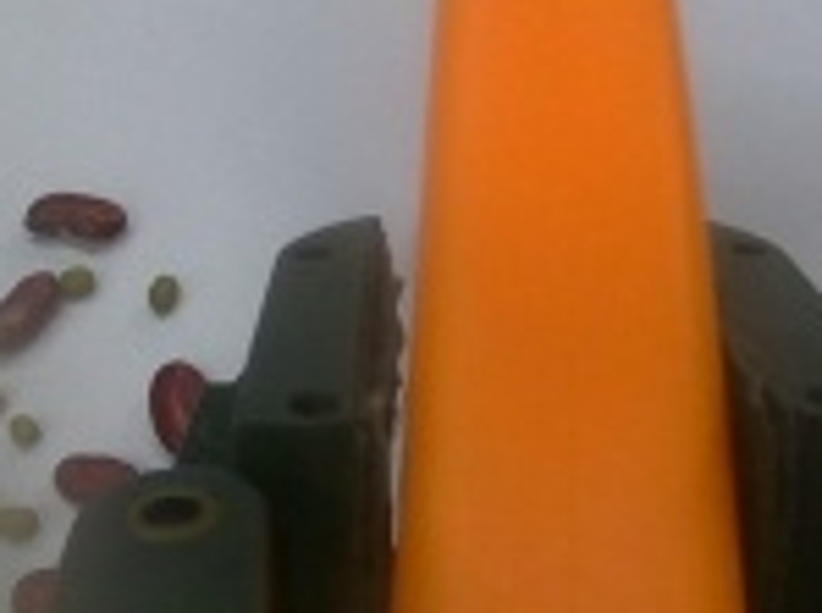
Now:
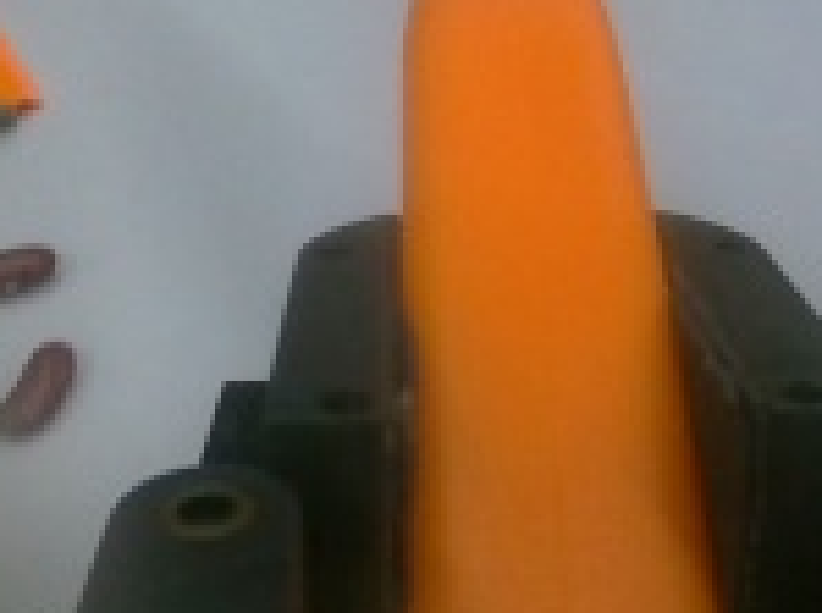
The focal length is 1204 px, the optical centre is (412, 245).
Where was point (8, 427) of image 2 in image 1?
out of view
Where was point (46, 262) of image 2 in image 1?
out of view
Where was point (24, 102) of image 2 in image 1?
out of view
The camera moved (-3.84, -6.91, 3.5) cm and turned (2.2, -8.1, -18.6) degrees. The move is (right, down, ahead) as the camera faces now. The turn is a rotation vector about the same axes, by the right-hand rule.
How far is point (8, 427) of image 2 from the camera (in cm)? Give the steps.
Same point in image 1: out of view, so can't triangulate
Depth ≈ 18.4 cm
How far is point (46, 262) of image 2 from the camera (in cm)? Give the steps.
Same point in image 1: out of view, so can't triangulate
Depth ≈ 20.4 cm
